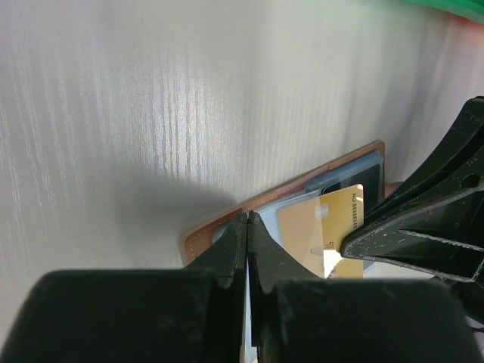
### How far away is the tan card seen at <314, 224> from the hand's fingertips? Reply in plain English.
Around 49 mm to the tan card seen at <314, 224>.

